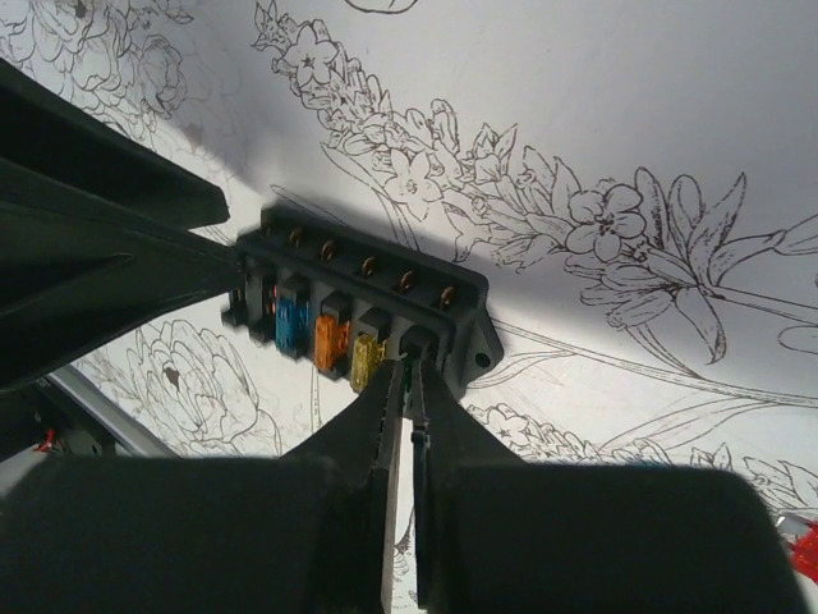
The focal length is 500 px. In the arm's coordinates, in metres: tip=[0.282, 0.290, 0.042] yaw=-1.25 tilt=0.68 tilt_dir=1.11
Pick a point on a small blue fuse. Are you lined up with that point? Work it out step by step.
Small blue fuse: at (294, 293)
Going straight down, the gripper lands at: (450, 322)
Gap right in the picture ≈ -0.044 m
Gap up in the picture ≈ 0.013 m
Picture right, in the arm's axes = (cos(yaw), sin(yaw)) = (cos(-1.25), sin(-1.25)) = (0.315, -0.949)
Picture up, in the arm's axes = (-sin(yaw), cos(yaw)) = (0.949, 0.315)
Move = gap right · picture right + gap up · picture up = -0.044 · (0.315, -0.949) + 0.013 · (0.949, 0.315) = (-0.002, 0.046) m
Goal = tip + move = (0.282, 0.290) + (-0.002, 0.046) = (0.280, 0.336) m
Distance to move = √((-0.002)² + 0.046²) = 0.046 m
Lined up (within 0.02 m)? 0.046 ≥ 0.02, so no
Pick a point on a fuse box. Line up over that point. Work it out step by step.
Fuse box: at (341, 299)
Going straight down, the gripper lands at: (450, 322)
Gap right in the picture ≈ -0.026 m
Gap up in the picture ≈ 0.013 m
Picture right, in the arm's axes = (cos(yaw), sin(yaw)) = (cos(-1.25), sin(-1.25)) = (0.315, -0.949)
Picture up, in the arm's axes = (-sin(yaw), cos(yaw)) = (0.949, 0.315)
Move = gap right · picture right + gap up · picture up = -0.026 · (0.315, -0.949) + 0.013 · (0.949, 0.315) = (0.004, 0.029) m
Goal = tip + move = (0.282, 0.290) + (0.004, 0.029) = (0.286, 0.319) m
Distance to move = √(0.004² + 0.029²) = 0.029 m
Already lined up (within 0.02 m)? 0.029 ≥ 0.02, so no
